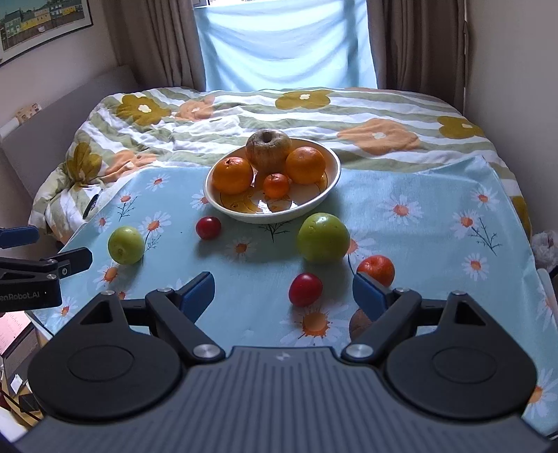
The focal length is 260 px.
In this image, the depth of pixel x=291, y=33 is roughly 1314 millimetres.
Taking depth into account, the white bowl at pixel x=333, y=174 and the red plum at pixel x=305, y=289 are 182 millimetres apart.
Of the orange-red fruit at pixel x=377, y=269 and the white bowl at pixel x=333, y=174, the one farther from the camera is the white bowl.
